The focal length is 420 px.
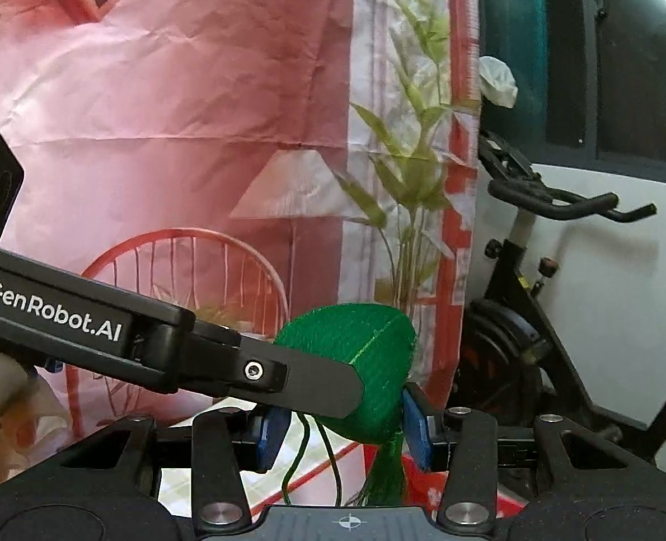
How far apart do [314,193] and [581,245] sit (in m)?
0.878

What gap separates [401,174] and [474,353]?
588mm

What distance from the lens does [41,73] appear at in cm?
44.6

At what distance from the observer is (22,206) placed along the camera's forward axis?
0.478 meters

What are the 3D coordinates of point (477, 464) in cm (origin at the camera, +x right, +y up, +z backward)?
(2.7, -3.6, -6.9)

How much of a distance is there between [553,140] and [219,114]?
3.980 ft

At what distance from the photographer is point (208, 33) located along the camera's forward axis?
0.570m

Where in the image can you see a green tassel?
(384, 473)

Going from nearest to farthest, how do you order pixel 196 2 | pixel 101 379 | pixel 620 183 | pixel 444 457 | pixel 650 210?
pixel 444 457 < pixel 196 2 < pixel 101 379 < pixel 650 210 < pixel 620 183

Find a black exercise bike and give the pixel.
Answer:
(549, 338)

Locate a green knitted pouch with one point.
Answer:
[365, 361]

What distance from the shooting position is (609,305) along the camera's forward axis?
1.045 m

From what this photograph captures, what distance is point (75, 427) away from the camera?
58.3 cm

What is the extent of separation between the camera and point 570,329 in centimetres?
115.5

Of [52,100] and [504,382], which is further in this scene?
[504,382]

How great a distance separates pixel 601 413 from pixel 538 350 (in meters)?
0.241

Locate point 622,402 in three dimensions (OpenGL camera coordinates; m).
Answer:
(0.874, -0.389, -0.997)

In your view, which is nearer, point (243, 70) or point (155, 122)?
point (155, 122)

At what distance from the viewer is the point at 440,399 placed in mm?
1093

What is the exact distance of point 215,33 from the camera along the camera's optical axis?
57.6 centimetres
